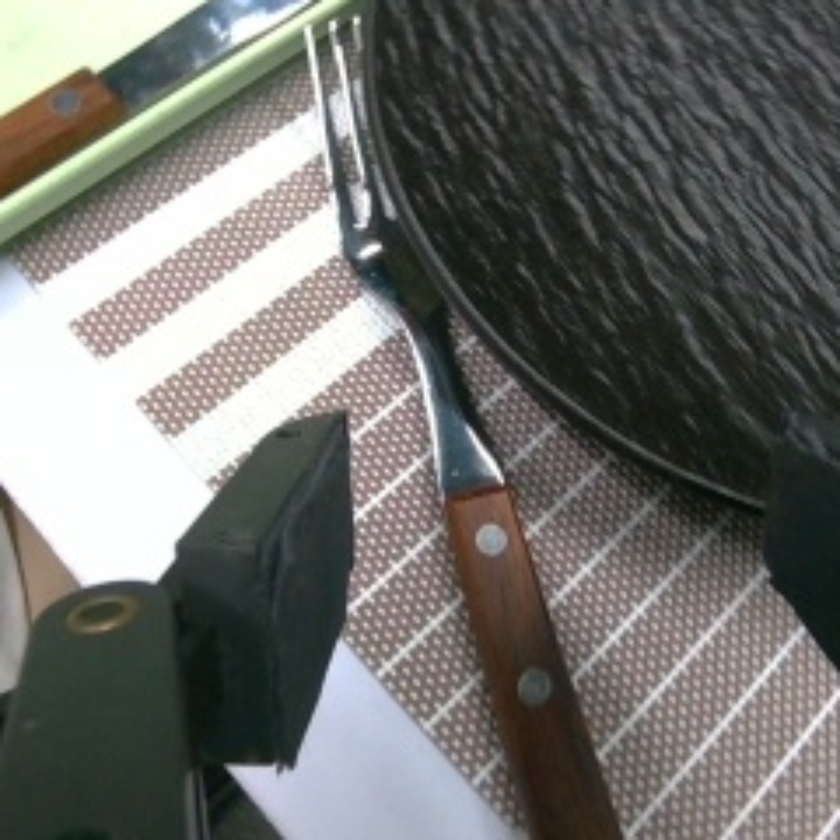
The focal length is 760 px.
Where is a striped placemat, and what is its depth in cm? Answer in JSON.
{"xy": [194, 281], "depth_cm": 16.0}
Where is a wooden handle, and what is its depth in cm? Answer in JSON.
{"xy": [540, 722], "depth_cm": 13.0}
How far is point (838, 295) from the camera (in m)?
0.164
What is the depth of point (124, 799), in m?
0.047
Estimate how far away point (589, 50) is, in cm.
17.6
